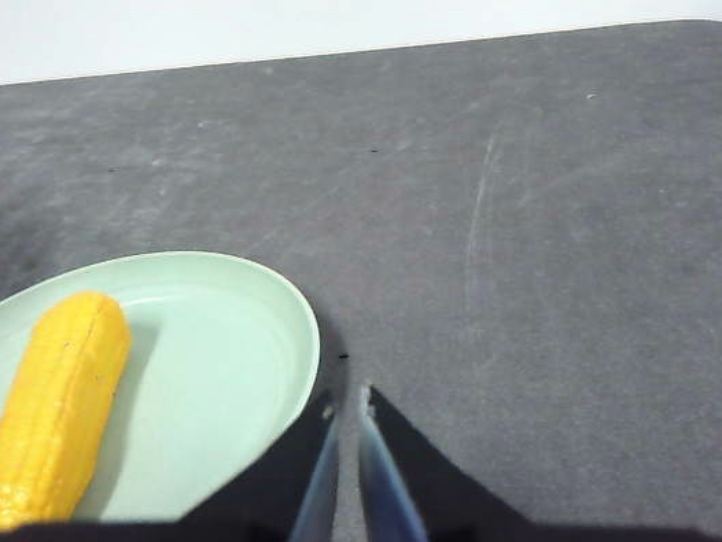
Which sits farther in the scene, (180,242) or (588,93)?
(588,93)

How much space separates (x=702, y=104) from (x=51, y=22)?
714 mm

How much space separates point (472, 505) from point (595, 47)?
2.225 ft

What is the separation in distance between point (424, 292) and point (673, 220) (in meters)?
0.16

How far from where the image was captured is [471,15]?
72.0cm

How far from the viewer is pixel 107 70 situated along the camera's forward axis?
78.4cm

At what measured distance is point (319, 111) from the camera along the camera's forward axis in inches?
23.42

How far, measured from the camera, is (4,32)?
0.76 metres

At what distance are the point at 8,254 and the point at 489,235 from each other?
32.8 centimetres

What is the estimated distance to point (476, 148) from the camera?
19.28 inches

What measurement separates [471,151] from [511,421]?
27.3cm

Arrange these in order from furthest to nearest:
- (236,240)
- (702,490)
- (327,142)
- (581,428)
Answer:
(327,142), (236,240), (581,428), (702,490)

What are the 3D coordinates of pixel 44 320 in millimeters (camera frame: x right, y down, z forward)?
(-151, 24, 294)

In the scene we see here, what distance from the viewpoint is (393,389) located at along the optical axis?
288mm

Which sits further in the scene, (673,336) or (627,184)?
(627,184)

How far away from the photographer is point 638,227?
1.230ft

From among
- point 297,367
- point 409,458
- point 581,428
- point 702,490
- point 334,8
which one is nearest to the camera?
point 409,458

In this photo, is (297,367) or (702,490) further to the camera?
(297,367)

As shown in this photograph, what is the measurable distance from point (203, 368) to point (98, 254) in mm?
161

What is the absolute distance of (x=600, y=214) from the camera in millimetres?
390

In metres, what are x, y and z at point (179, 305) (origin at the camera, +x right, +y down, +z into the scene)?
(-0.103, 0.019, 0.347)

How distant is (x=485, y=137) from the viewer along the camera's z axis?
1.658 feet

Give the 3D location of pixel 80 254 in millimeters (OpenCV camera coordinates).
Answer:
(-191, -11, 420)
